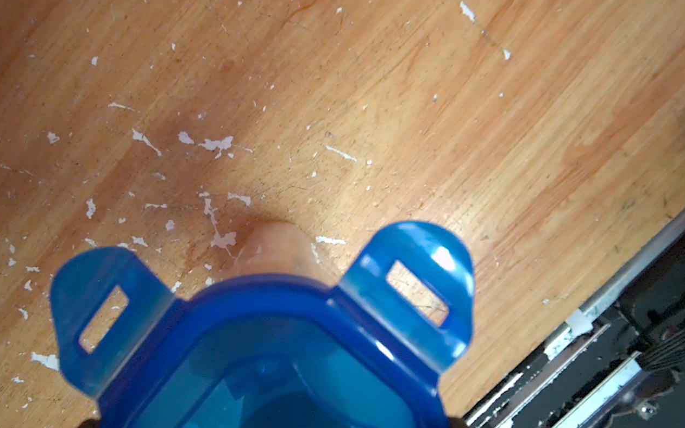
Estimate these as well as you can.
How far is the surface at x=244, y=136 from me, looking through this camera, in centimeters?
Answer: 21.7 centimeters.
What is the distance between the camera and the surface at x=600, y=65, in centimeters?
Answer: 25.2 centimeters.
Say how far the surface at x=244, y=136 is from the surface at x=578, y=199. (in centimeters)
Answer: 21.2 centimeters.
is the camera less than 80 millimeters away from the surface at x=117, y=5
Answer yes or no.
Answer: No.
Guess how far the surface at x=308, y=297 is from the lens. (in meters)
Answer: 0.076 meters.
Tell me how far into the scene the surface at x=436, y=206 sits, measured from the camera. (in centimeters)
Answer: 24.3 centimeters.
